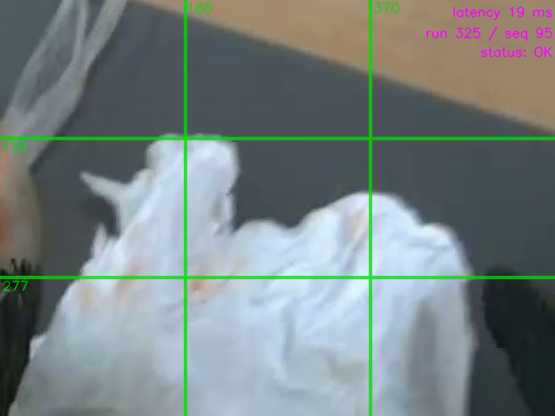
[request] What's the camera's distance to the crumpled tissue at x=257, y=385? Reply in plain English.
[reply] Approximately 111mm.
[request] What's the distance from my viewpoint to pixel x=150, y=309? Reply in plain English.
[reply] About 111mm from the camera.
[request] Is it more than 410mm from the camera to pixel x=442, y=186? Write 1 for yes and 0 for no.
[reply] 0
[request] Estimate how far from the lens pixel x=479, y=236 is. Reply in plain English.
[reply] Maybe 170mm.
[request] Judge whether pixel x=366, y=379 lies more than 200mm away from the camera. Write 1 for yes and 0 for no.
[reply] 0
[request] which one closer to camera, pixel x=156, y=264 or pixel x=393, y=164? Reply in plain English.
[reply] The nearer one is pixel x=156, y=264.
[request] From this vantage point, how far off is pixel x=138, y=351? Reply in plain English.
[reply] I'd estimate 108mm.
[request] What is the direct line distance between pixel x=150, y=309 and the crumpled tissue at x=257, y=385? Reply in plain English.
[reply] It comes to 25mm.
